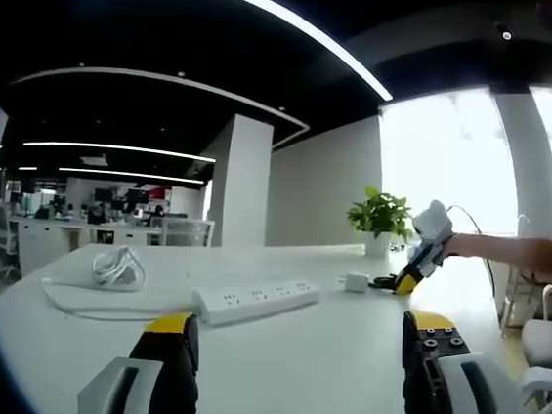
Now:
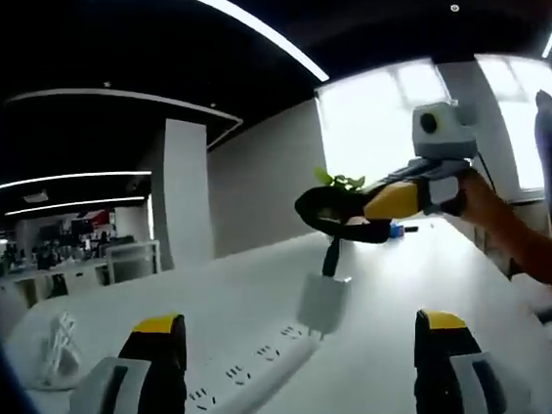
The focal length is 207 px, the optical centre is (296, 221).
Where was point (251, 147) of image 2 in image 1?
[314, 154]
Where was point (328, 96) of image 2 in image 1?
[391, 115]
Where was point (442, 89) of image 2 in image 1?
[497, 120]
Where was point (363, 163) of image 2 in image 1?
[416, 186]
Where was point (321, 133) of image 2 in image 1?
[381, 150]
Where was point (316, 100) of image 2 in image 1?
[379, 117]
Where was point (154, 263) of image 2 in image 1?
[206, 240]
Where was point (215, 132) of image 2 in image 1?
[281, 134]
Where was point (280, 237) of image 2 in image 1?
[327, 244]
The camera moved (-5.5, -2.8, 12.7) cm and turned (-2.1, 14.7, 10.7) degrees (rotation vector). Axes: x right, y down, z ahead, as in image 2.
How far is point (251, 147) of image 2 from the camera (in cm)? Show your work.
Match in image 1: (314, 154)
Lens distortion: small
With the camera's turn undone = (314, 154) rotated by (2.1, -14.7, -10.7) degrees = (247, 147)
Shift in x = 247 − 251 = -4 px, too small to triangulate
Depth ≈ 312.7 cm
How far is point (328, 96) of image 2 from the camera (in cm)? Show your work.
Match in image 1: (391, 115)
Lens distortion: too large to triangulate
Depth ≈ 240.3 cm
